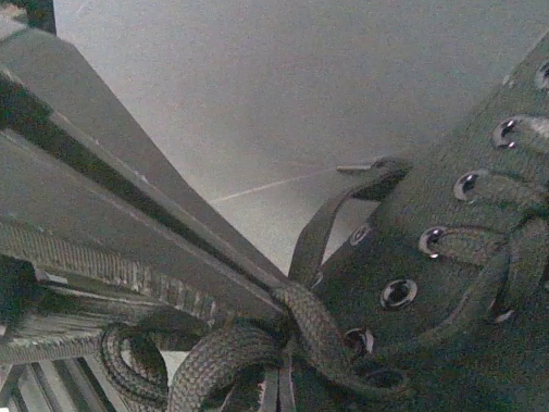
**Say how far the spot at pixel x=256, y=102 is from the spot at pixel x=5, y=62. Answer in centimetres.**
approx. 15.1 centimeters

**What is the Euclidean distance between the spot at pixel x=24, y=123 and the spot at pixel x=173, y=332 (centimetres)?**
approx. 5.4 centimeters

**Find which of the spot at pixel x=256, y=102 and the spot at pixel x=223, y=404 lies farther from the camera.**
the spot at pixel x=256, y=102

